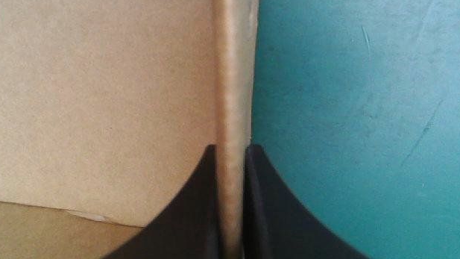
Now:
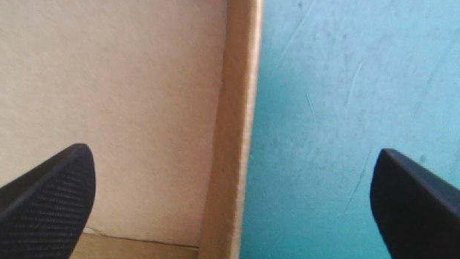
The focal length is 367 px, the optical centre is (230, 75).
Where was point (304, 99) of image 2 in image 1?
[359, 32]
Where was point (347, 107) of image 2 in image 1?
[415, 44]
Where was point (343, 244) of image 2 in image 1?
[392, 206]
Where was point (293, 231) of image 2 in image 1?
[332, 184]
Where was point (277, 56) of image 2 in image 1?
out of view
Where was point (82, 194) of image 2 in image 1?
on the gripper
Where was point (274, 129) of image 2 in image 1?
[318, 67]
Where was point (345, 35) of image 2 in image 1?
out of view
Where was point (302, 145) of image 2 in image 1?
[351, 89]
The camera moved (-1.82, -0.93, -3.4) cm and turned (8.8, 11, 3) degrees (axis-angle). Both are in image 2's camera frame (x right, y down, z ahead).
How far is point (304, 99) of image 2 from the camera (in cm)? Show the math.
Same point in image 1: (359, 32)
Lens distortion: small
Without the rotation = (359, 32) rotated by (-8.8, -11, -3) degrees = (282, 85)
Disparity in x = 282 - 304 = -22 px
Pixels from centre = 282 - 230 = 52 px
Depth = (focal length · move right - pixels from centre · move ahead) / disparity = (367 · (-1.82) - 52 · (-3.4)) / (-22) = (-667.94 - (-176.8)) / (-22) = -491.14 / (-22) = 22.3 cm
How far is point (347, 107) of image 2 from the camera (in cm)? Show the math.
Same point in image 1: (415, 44)
Lens distortion: small
Without the rotation = (415, 44) rotated by (-8.8, -11, -3) degrees = (333, 94)
Disparity in x = 333 - 347 = -14 px
Pixels from centre = 333 - 230 = 103 px
Depth = (focal length · move right - pixels from centre · move ahead) / disparity = (367 · (-1.82) - 103 · (-3.4)) / (-14) = (-667.94 - (-350.2)) / (-14) = -317.74 / (-14) = 22.7 cm
